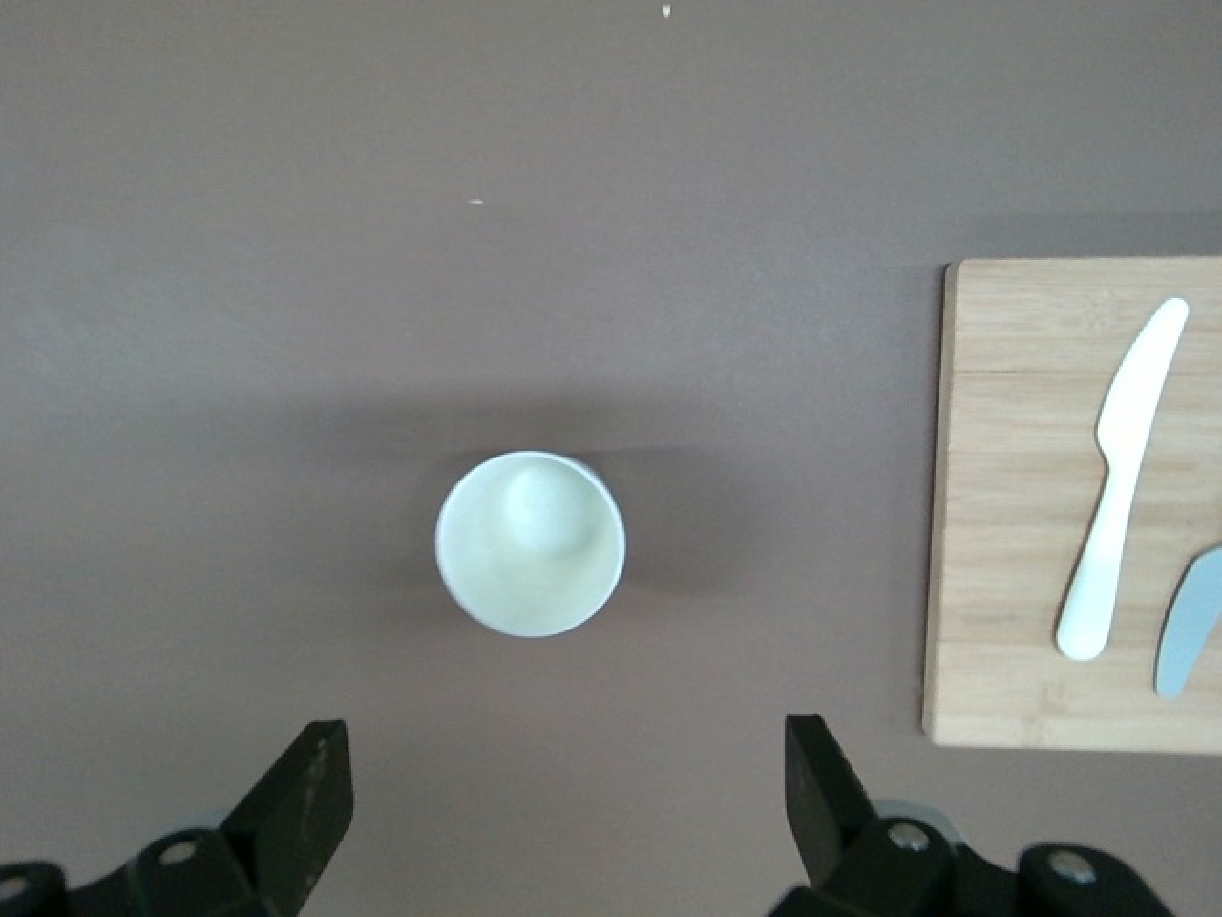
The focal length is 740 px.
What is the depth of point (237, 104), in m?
0.36
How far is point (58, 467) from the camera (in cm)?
38.8
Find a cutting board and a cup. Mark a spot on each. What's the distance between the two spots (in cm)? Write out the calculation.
Cutting board: pixel (1037, 333), depth ~ 33.9 cm
Cup: pixel (531, 543), depth ~ 37.7 cm
Gap in the image plane ~ 25.8 cm
Depth gap = 37.7 - 33.9 = 3.8 cm
Distance = sqrt(gap in the image plane**2 + depth gap**2) = sqrt(25.8**2 + 3.8**2) = 26.1 cm
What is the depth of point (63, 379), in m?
0.38
